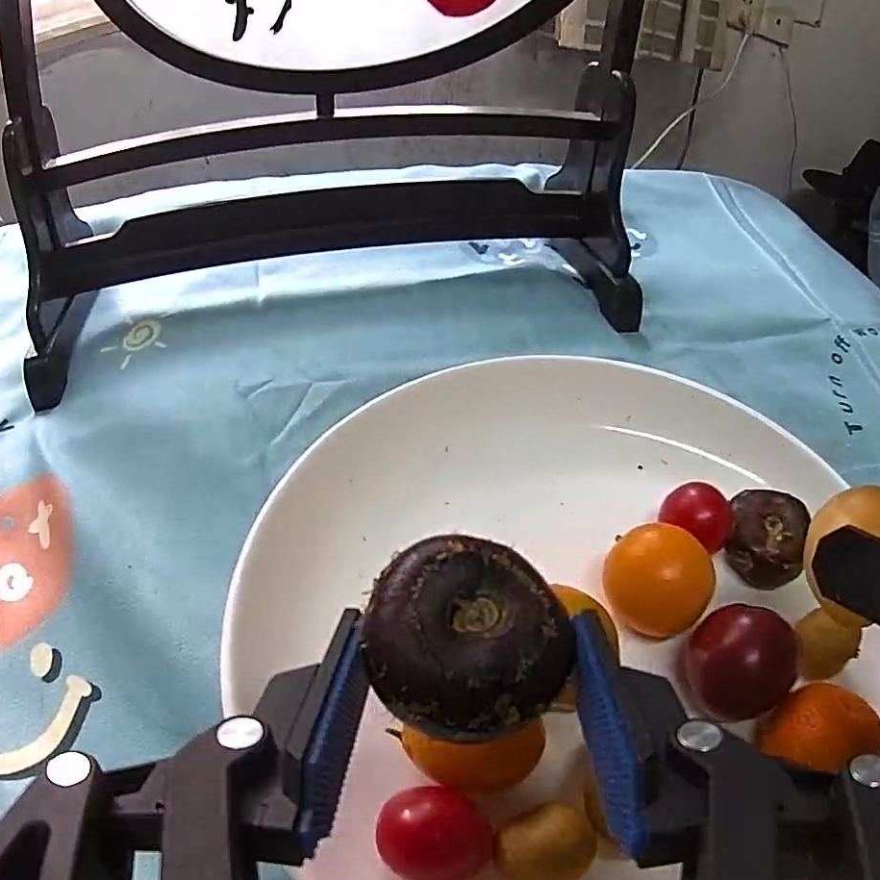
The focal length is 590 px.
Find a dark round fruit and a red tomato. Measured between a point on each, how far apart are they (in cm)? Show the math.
Dark round fruit: pixel (465, 632), depth: about 10.8 cm
Red tomato: pixel (432, 836), depth: about 12.7 cm
Offset across the image: about 6.2 cm
Depth offset = 12.7 - 10.8 = 1.9 cm
Straight-line distance = sqrt(offset across the image^2 + depth offset^2) = sqrt(6.2^2 + 1.9^2) = 6.5 cm
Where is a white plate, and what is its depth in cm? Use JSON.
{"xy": [534, 454], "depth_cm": 25.0}
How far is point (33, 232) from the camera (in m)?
0.237
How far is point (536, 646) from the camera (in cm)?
10.9
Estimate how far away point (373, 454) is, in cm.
22.2
